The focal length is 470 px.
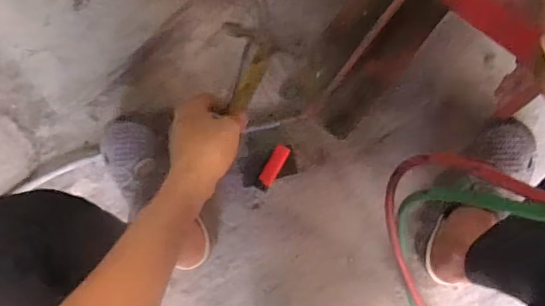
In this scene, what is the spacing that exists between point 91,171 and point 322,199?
0.380 meters

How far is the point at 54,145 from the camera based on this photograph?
2.591 ft

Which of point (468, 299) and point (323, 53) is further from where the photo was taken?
point (468, 299)

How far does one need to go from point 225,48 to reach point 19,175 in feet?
1.302

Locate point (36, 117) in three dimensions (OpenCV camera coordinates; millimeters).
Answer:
(-399, -60, 802)

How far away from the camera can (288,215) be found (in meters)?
0.758

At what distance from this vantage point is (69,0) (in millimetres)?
772

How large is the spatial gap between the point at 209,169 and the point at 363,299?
1.393ft

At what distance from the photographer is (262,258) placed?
753mm

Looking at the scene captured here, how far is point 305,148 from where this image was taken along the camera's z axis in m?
0.758

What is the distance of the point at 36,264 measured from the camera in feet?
1.361

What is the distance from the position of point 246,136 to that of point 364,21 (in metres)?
0.250

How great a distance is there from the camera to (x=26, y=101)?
809mm

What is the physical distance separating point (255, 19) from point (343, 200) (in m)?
0.327

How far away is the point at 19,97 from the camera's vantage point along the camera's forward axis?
811 mm

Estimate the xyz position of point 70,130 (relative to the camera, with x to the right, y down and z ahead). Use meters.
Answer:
(-0.333, -0.037, 0.782)

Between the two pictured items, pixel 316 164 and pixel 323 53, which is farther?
pixel 316 164

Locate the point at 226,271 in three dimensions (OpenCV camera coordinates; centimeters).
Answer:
(-7.3, 18.9, 74.9)

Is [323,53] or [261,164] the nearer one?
[323,53]

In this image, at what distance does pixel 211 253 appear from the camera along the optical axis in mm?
738

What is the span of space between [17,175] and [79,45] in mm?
235
